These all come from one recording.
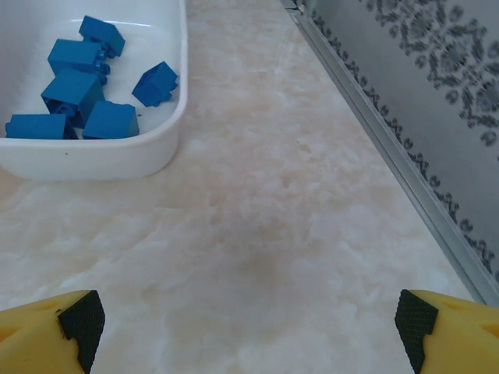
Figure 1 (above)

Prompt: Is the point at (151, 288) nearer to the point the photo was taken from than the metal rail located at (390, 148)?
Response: yes

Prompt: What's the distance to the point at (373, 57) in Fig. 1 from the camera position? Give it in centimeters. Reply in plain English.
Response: Approximately 41.8 cm.

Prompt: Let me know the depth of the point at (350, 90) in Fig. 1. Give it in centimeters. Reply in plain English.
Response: Roughly 41.4 cm from the viewpoint.

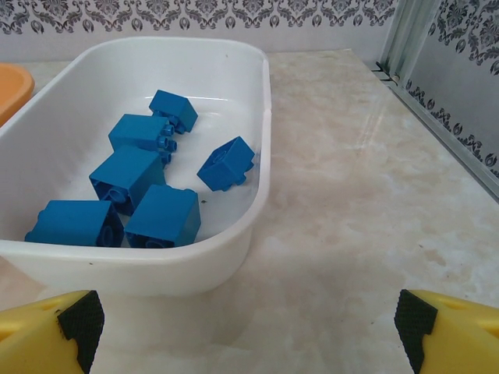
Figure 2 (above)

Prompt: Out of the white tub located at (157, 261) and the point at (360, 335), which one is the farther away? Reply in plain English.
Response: The point at (360, 335), I'd say.

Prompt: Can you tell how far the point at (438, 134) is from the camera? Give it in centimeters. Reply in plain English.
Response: It's about 33.5 cm away.

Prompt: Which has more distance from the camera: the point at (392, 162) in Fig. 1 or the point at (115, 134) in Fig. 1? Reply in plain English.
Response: the point at (392, 162) in Fig. 1

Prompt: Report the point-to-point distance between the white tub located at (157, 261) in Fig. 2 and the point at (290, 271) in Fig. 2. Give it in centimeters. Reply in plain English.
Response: approx 9.7 cm

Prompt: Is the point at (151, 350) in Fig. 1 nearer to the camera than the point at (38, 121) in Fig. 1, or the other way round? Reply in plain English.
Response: The nearer one is the point at (151, 350) in Fig. 1.

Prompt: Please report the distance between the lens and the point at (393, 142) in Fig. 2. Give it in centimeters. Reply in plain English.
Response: It's about 29.7 cm away.

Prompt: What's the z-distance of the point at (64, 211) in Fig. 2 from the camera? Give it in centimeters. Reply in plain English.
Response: Estimated at 18.2 cm.

